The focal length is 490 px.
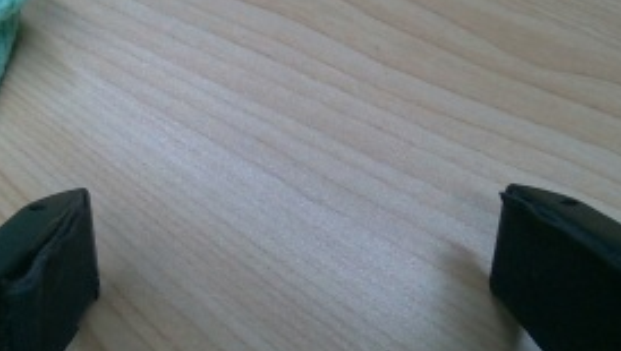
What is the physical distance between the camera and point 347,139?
122 millimetres

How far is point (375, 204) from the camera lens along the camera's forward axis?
0.375ft

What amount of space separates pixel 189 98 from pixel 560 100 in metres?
0.095

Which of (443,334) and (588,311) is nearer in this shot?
(588,311)

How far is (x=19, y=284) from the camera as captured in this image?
5.8 cm

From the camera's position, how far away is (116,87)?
123mm

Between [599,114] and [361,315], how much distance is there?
82 millimetres

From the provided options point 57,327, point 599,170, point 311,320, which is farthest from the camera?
point 599,170

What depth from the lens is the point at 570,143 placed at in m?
0.128

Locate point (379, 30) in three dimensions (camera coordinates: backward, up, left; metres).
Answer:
(-0.140, 0.040, -0.019)

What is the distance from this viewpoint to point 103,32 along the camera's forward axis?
13.1 cm

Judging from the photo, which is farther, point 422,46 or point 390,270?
point 422,46

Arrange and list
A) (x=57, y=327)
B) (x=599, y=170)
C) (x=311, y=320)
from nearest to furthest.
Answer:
(x=57, y=327), (x=311, y=320), (x=599, y=170)

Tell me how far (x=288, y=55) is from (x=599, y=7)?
0.091m

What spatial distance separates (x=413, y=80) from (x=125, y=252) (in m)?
0.084

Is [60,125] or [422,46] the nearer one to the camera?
[60,125]

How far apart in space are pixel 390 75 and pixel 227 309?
7.3cm

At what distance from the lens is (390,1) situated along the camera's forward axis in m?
0.146

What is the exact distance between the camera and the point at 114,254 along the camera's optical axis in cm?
10.2

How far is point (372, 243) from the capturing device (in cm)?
11.0

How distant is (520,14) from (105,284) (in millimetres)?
132

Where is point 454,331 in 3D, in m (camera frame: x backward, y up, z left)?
(-0.103, -0.032, -0.029)

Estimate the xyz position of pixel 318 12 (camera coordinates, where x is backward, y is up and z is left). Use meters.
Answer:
(-0.142, 0.046, -0.002)
